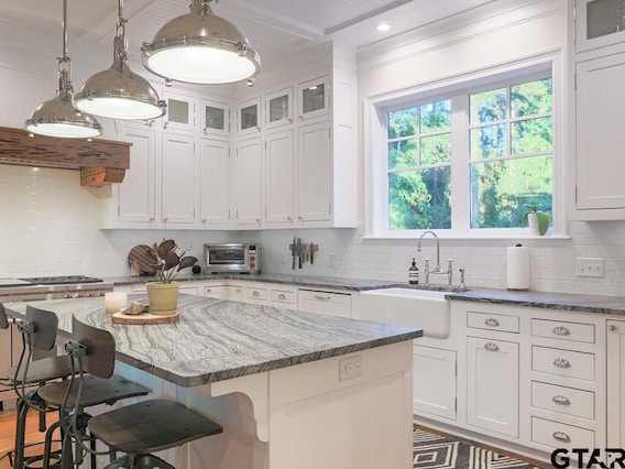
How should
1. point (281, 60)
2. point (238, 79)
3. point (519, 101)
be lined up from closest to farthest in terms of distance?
point (238, 79), point (519, 101), point (281, 60)

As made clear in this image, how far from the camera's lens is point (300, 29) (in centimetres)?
426

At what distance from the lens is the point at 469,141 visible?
4.12 meters

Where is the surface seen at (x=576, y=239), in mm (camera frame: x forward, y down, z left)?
(3395, 32, -1701)

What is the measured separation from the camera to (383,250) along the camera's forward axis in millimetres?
4521

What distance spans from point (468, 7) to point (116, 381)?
3.41 meters

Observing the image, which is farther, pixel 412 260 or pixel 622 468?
pixel 412 260

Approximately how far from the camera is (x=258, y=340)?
1.86m

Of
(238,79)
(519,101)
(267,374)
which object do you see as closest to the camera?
(267,374)

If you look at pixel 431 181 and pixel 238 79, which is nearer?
pixel 238 79

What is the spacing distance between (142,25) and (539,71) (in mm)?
3035

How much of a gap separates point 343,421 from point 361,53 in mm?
3626

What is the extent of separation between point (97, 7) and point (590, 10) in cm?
333

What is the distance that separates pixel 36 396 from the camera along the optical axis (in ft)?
7.47

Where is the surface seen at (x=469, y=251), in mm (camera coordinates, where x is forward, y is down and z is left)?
(3948, 128, -1179)

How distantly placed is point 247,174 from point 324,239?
1.11 meters

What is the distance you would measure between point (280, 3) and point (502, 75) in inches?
67.1

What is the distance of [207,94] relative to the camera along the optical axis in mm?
5448

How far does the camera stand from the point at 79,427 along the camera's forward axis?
2129mm

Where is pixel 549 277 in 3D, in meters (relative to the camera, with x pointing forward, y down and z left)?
(3.51, 0.29, -1.58)

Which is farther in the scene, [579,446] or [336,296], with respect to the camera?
[336,296]

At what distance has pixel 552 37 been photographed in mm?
3498

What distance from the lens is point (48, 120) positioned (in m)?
2.56
